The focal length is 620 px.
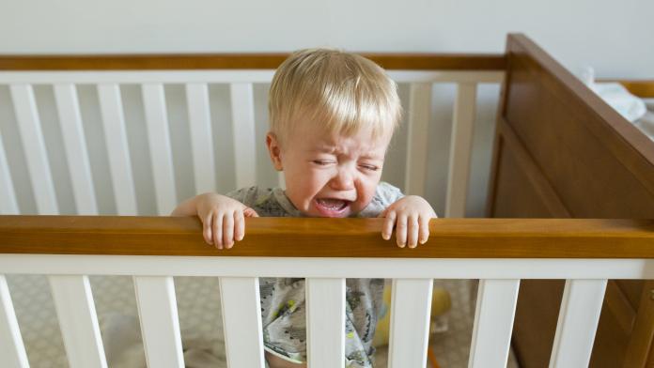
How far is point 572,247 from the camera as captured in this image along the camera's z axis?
634mm

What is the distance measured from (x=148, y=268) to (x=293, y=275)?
156 mm

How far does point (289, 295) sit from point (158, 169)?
674 millimetres

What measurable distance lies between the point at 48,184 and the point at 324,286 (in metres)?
0.98

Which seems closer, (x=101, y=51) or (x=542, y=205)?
(x=542, y=205)

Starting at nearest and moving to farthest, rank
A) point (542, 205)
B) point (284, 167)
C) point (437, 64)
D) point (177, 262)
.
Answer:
1. point (177, 262)
2. point (284, 167)
3. point (542, 205)
4. point (437, 64)

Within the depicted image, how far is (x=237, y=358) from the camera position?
72 cm

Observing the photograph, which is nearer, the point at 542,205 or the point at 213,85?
the point at 542,205

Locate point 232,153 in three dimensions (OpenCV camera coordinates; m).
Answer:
(-0.23, -0.08, 1.52)

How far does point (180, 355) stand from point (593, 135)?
600 millimetres

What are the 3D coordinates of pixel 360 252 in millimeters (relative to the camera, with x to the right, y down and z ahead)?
(35, 71, 640)

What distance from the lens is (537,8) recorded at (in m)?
1.38

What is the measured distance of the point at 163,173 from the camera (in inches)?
55.7

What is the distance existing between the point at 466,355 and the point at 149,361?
0.66 m

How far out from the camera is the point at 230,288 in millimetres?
679

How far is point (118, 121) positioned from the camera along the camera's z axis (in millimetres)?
1353

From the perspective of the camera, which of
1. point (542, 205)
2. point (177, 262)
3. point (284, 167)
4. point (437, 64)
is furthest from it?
point (437, 64)

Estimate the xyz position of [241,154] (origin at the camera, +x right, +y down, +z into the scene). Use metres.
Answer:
(-0.19, -0.07, 1.39)

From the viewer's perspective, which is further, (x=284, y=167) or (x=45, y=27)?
(x=45, y=27)

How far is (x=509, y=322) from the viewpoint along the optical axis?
0.69 meters

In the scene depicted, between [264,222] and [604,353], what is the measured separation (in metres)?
0.48

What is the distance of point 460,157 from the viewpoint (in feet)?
4.49

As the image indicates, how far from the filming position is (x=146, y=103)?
53.0 inches
